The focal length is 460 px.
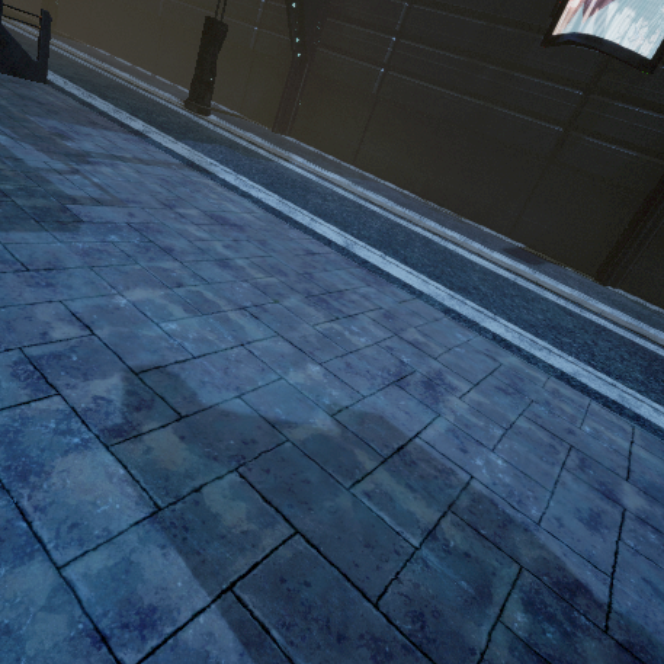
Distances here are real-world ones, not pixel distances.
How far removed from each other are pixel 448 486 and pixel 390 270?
396 centimetres

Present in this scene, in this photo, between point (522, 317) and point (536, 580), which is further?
point (522, 317)

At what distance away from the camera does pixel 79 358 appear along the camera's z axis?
2.46m

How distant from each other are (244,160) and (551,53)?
9.01m

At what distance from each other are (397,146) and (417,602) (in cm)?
1566

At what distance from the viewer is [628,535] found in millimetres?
2951

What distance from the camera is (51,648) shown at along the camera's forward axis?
132 cm

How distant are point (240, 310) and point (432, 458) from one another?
1.82 m

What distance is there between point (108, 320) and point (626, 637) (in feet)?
10.6

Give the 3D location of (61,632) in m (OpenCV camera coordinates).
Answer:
(-0.82, 0.91, 1.36)

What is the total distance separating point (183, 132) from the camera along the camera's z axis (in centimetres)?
1007

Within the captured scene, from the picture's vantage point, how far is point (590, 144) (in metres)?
12.6

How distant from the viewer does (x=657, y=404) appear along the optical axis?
5.42 meters

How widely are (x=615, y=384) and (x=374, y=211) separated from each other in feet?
19.4

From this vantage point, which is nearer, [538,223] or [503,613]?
[503,613]

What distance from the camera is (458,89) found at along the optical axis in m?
14.2

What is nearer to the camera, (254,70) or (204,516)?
(204,516)

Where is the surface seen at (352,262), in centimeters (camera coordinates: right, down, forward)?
(24, -89, 599)

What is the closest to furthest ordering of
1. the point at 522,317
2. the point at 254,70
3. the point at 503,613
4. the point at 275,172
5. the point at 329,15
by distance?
the point at 503,613, the point at 522,317, the point at 275,172, the point at 329,15, the point at 254,70

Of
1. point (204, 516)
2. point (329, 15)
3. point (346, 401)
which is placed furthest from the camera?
point (329, 15)

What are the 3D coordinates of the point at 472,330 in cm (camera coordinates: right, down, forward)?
(157, -2, 534)

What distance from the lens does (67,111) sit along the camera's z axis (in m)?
7.80

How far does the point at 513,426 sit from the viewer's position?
3.66 metres
